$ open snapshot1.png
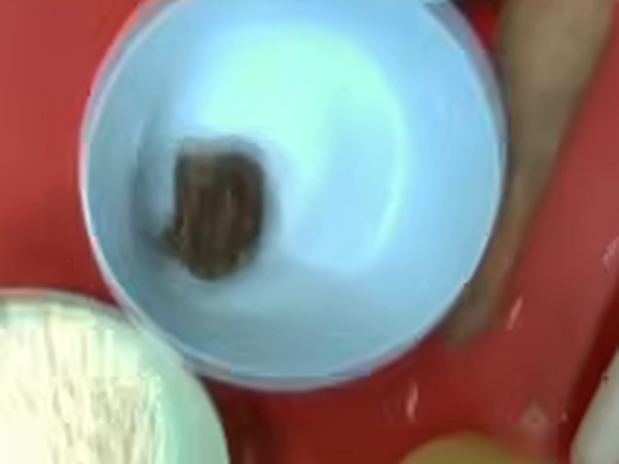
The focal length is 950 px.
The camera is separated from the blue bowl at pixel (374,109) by 0.305 m.
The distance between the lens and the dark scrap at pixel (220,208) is 0.293 m.
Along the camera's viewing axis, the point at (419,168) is 0.304 m out.
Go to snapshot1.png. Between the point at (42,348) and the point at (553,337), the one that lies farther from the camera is the point at (553,337).
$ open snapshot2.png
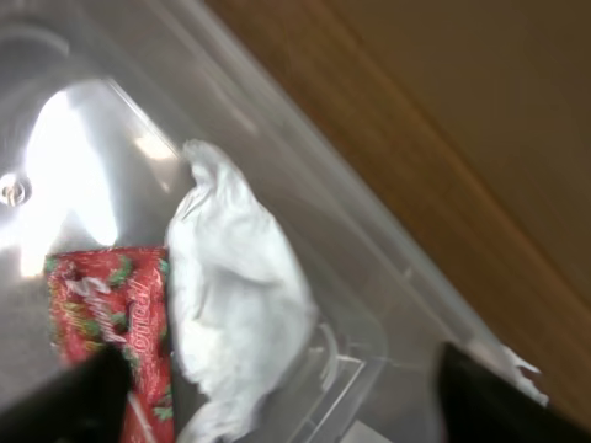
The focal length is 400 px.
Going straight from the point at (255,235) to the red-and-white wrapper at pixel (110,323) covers 0.080 m.
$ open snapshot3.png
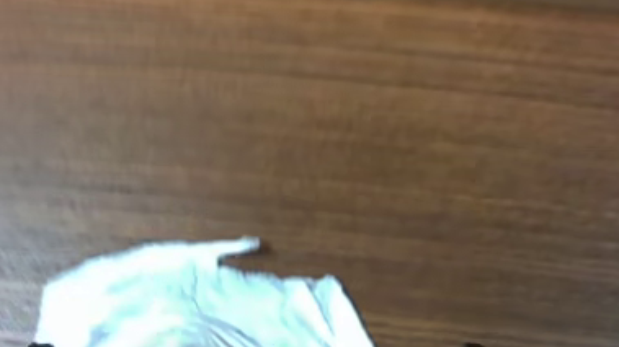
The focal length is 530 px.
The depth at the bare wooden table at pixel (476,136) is 0.158 m.
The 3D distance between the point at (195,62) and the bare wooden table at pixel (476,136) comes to 0.086 m.
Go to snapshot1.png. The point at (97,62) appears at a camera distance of 0.299 m.
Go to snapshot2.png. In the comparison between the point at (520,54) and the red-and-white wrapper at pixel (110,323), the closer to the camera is the red-and-white wrapper at pixel (110,323).
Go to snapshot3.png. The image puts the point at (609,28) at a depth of 0.171 m.
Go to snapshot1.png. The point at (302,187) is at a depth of 0.311 m.
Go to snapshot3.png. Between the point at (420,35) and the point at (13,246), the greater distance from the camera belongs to the point at (420,35).
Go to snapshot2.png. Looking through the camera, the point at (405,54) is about 0.318 m away.
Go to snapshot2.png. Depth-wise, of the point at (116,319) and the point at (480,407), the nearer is the point at (480,407).
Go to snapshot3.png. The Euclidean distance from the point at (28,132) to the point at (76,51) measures 0.029 m.
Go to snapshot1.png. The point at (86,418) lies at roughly 0.292 m from the camera.
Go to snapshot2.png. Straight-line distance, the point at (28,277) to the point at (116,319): 0.053 m.
